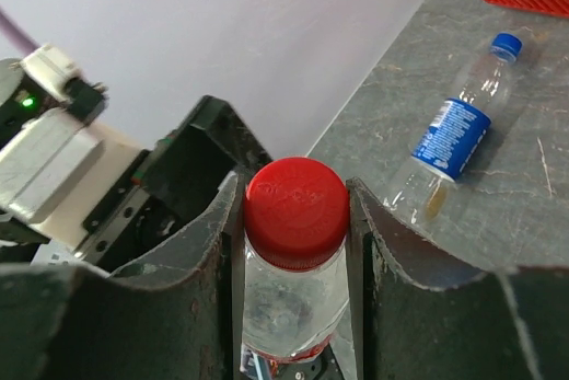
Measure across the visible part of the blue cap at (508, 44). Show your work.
Physical size ≈ 3.0 cm
Edges: (494, 40), (521, 48)
Apparent size = √((521 − 494)² + (48 − 40)²) = 28 px
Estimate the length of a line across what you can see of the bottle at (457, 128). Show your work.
Physical size ≈ 5.1 cm
Edges: (437, 115), (478, 142)
Apparent size = √((478 − 437)² + (142 − 115)²) = 49 px
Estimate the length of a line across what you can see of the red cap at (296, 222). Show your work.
Physical size ≈ 3.2 cm
Edges: (296, 158), (296, 269)
Apparent size = 269 − 158 = 111 px
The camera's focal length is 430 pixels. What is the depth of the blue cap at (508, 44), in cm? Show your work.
Depth = focal length × physical size ÷ apparent size = 430 × 3.0 ÷ 28 = 46.1 cm
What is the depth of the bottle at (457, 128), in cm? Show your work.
Depth = focal length × physical size ÷ apparent size = 430 × 5.1 ÷ 49 = 44.8 cm
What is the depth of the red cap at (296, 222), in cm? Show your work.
Depth = focal length × physical size ÷ apparent size = 430 × 3.2 ÷ 111 = 12.4 cm
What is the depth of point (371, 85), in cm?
71.1
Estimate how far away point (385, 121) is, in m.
0.637
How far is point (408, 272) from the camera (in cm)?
7.2
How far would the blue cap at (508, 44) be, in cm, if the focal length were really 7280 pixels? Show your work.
Depth = focal length × physical size ÷ apparent size = 7280 × 3.0 ÷ 28 = 780.0 cm
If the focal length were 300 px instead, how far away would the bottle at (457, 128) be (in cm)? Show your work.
Depth = focal length × physical size ÷ apparent size = 300 × 5.1 ÷ 49 = 31.2 cm
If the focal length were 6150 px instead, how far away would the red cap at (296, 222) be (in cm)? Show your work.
Depth = focal length × physical size ÷ apparent size = 6150 × 3.2 ÷ 111 = 177.3 cm
